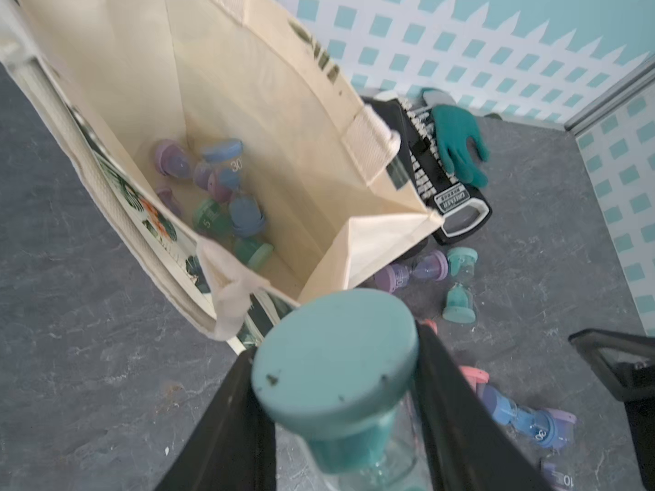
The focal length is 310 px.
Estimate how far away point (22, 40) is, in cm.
14.7
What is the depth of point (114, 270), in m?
0.376
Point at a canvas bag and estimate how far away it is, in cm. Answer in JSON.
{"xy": [198, 70], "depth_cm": 28.5}
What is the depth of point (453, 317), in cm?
46.2
